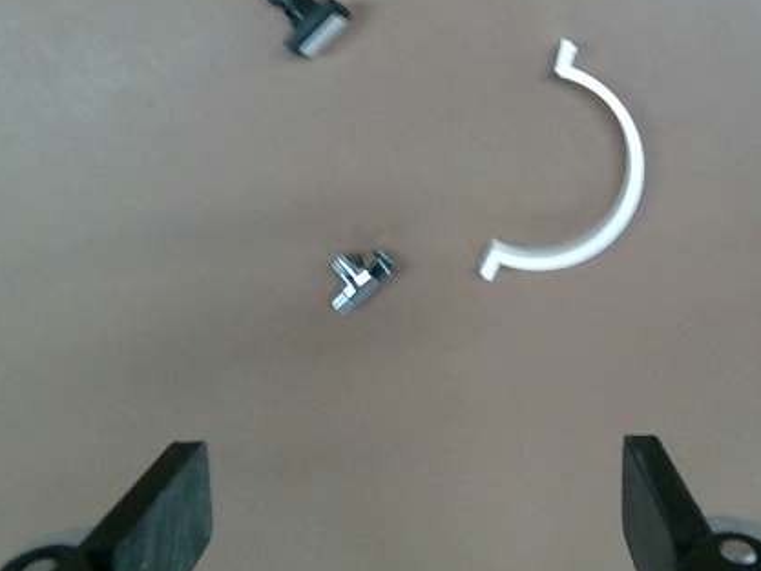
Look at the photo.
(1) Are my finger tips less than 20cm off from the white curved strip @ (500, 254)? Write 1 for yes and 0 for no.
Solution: 0
